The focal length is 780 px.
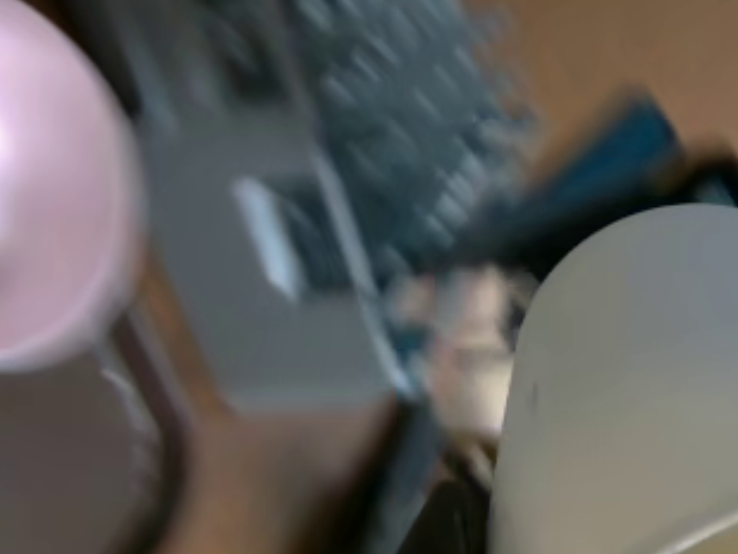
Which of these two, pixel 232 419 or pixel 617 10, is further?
pixel 617 10

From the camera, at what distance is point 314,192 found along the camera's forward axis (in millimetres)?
354

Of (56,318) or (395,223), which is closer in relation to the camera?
(56,318)

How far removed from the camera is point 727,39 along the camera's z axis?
0.738 meters

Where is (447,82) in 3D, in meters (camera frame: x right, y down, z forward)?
(0.067, -0.164, 0.645)

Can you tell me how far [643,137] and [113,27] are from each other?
9.39 inches

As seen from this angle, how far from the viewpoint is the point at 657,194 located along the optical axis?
0.209 meters

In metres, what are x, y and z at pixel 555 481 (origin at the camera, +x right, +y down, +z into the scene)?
(0.018, 0.019, 0.073)

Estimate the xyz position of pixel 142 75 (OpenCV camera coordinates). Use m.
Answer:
(-0.097, -0.088, 0.351)

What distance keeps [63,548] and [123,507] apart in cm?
3.4

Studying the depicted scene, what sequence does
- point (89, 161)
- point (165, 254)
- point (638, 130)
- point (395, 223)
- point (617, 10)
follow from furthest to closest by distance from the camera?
point (617, 10)
point (395, 223)
point (165, 254)
point (89, 161)
point (638, 130)

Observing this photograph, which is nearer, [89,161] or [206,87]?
[89,161]

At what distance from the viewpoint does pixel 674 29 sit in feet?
2.459

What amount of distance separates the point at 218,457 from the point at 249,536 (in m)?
0.053

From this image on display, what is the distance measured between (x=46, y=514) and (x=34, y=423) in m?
0.036

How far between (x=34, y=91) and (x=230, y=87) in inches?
3.05

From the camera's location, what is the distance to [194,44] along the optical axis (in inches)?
13.19

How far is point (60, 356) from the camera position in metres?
0.339

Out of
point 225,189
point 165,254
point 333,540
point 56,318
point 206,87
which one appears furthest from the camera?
point 333,540

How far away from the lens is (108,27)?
34.4 cm

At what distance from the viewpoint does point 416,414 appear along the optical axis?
642mm

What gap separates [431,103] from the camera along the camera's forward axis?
0.616 metres

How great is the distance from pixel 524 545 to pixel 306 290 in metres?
0.313
